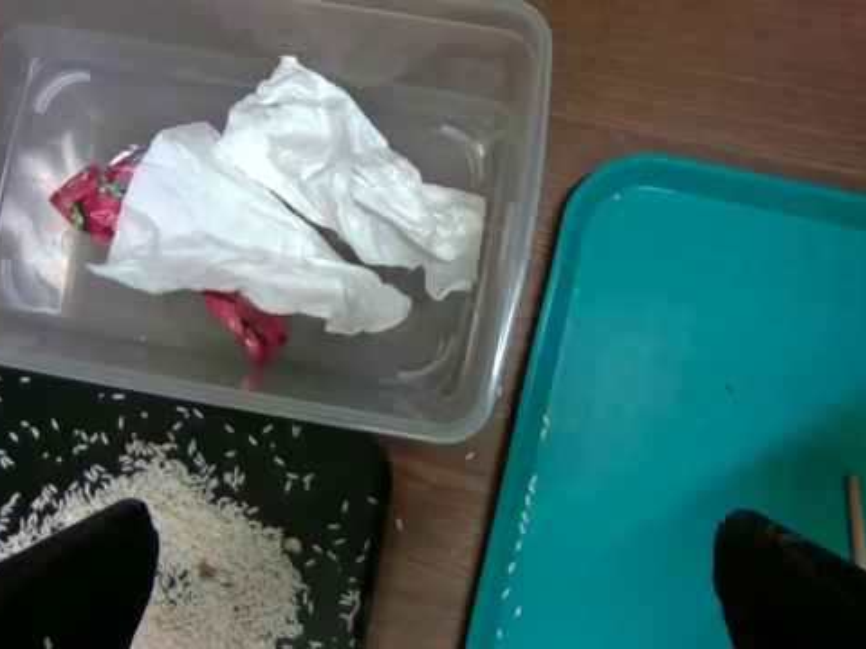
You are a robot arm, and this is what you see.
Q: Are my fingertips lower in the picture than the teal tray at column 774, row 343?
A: yes
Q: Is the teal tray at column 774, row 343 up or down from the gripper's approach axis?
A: down
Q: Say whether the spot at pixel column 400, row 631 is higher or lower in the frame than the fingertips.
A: lower
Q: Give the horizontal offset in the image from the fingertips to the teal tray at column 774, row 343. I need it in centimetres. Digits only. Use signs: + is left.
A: -19
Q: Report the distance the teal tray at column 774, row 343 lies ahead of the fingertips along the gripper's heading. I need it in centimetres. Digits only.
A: 22
